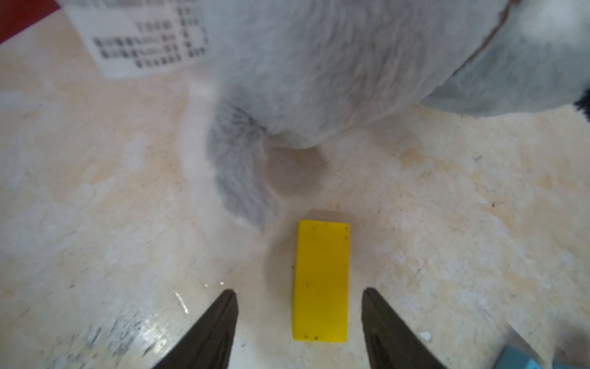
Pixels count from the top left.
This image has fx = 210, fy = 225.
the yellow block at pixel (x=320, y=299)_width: 3.1 cm
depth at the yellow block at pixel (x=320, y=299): 11.6 cm
